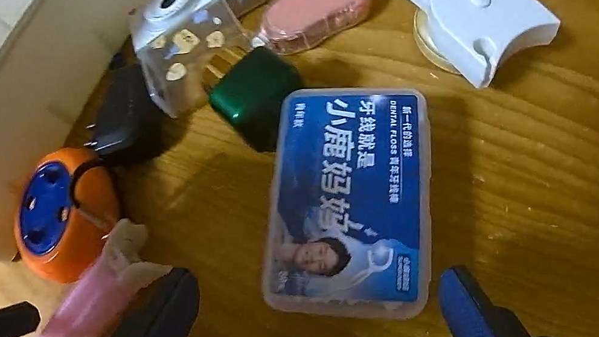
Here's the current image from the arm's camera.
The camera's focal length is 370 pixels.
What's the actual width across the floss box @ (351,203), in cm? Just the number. 5.8
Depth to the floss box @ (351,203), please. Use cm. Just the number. 13.3
